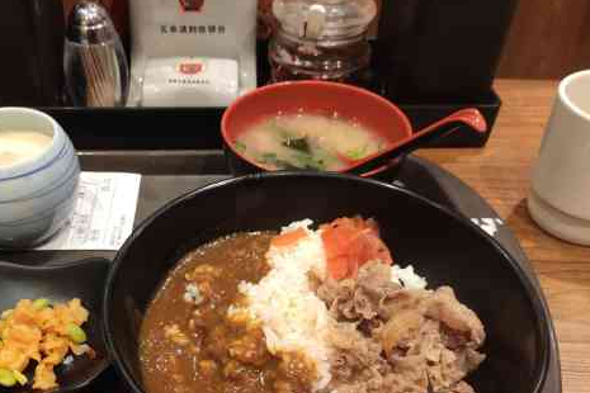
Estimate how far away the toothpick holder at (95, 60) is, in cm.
50.2
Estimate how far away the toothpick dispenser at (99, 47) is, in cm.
50.2
